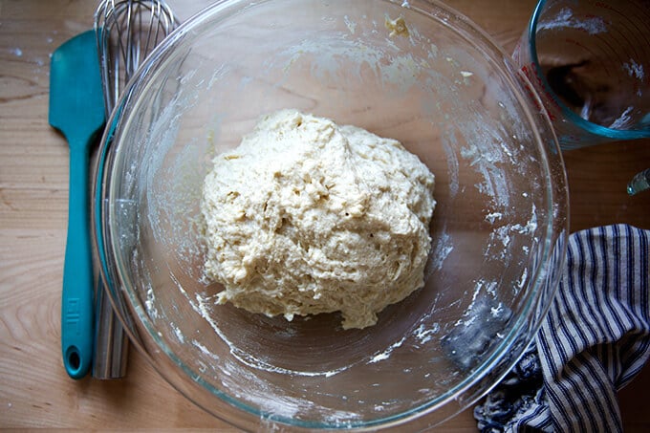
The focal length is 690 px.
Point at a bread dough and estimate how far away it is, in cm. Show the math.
Position in the image: (317, 219)
Edges: (203, 211), (428, 228)
Size in the image = sqrt((428 - 203)^2 + (228 - 211)^2) = 226 px
Real size ≈ 17.9 cm
Depth = focal length * real size / size in the image = 690 * 17.9 / 226 = 54.7 cm
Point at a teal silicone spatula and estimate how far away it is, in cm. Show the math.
Position in the image: (81, 137)
Edges: (75, 36), (78, 378)
Size in the image = sqrt((78 - 75)^2 + (378 - 36)^2) = 342 px
Real size ≈ 29.2 cm
Depth = focal length * real size / size in the image = 690 * 29.2 / 342 = 58.9 cm
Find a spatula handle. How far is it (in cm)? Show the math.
Position in the image: (78, 272)
Edges: (76, 378), (78, 146)
Size in the image = sqrt((78 - 76)^2 + (378 - 146)^2) = 232 px
Real size ≈ 19.8 cm
Depth = focal length * real size / size in the image = 690 * 19.8 / 232 = 58.9 cm
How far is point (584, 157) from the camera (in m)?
0.62
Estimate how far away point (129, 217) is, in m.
0.55
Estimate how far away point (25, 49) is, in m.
0.61
